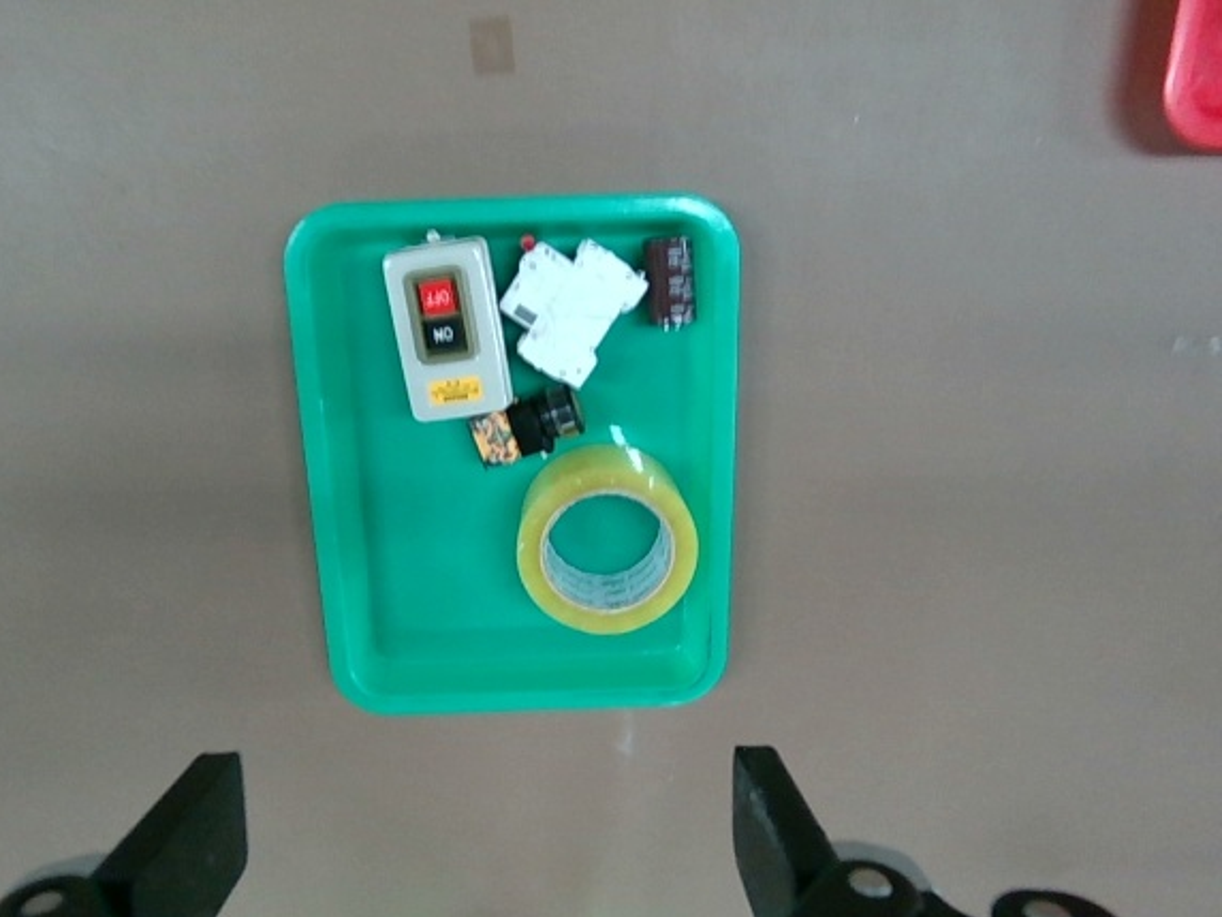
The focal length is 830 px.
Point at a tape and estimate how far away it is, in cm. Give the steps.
Position in the image: (603, 603)
Edges: (607, 445), (607, 633)
Span in the image = 633 - 445 = 188 px
True span ≈ 11.8 cm
Depth = focal length × true span / span in the image = 830 × 11.8 / 188 = 52.1 cm
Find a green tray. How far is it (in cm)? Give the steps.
Position in the image: (436, 629)
Edges: (509, 199), (525, 708)
Span in the image = √((525 - 509)² + (708 - 199)²) = 509 px
True span ≈ 32.9 cm
Depth = focal length × true span / span in the image = 830 × 32.9 / 509 = 53.6 cm
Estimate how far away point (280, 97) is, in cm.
47.5
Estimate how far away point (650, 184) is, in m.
0.49
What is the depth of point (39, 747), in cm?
59.8
